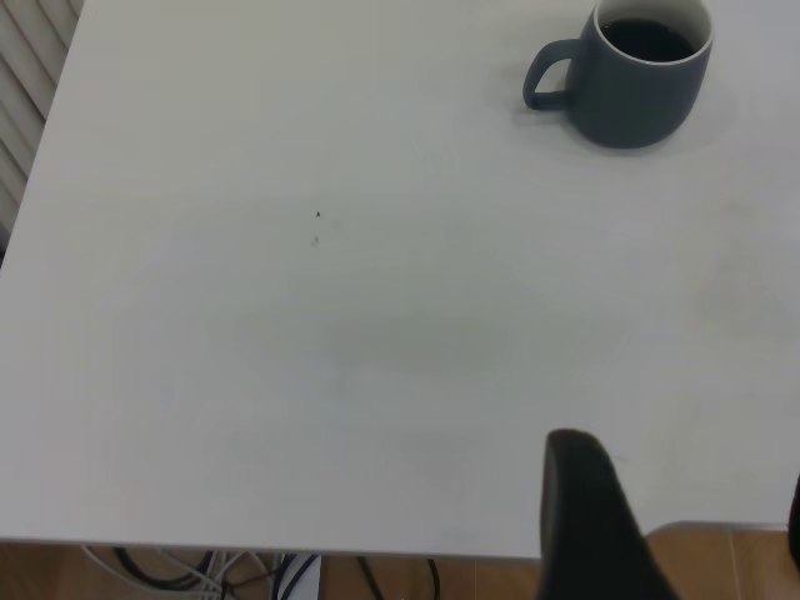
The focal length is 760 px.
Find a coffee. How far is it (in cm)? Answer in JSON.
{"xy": [640, 38], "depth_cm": 54.3}
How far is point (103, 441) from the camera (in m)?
0.472
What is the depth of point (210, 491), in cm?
45.8
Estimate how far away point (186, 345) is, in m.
0.499
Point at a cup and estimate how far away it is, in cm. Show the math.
Location: (634, 81)
Endpoints: (528, 74), (704, 74)
Size in the image = 704 - 528 = 176 px
Real size ≈ 11.5 cm
Depth = focal length * real size / size in the image = 760 * 11.5 / 176 = 49.7 cm
